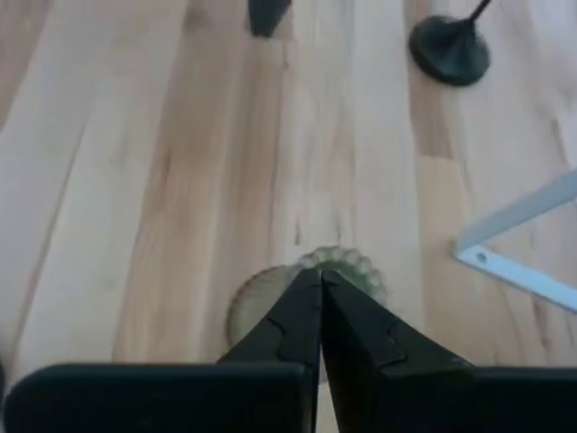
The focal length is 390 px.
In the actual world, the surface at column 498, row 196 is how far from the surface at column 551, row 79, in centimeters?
14.4cm
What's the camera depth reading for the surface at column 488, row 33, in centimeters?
35.0cm
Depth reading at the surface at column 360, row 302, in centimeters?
8.1cm
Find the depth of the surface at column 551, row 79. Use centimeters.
34.3cm
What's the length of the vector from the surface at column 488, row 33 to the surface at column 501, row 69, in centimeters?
4.0cm
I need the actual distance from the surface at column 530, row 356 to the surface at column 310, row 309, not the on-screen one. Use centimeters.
22.9cm
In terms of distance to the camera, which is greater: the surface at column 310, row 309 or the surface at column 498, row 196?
the surface at column 498, row 196
